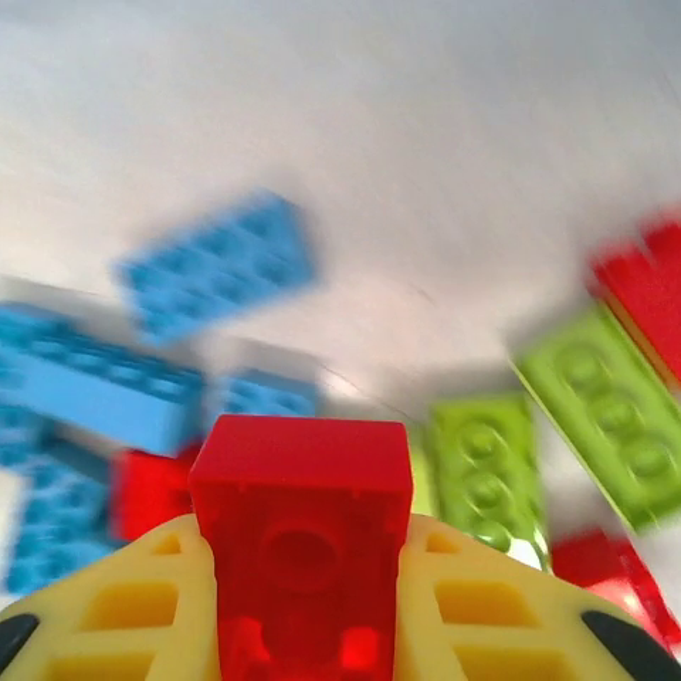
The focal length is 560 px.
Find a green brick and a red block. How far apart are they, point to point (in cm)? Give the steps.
Green brick: pixel (592, 379), depth ≈ 16.7 cm
Red block: pixel (301, 500), depth ≈ 7.3 cm
Offset in the image plane ≈ 8.9 cm
Depth offset = 16.7 − 7.3 = 9.4 cm
Distance = √(offset in the image plane² + depth offset²) = √(8.9² + 9.4²) = 12.9 cm
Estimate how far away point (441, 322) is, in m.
0.186
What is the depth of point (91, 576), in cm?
7.1
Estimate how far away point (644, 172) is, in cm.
16.5
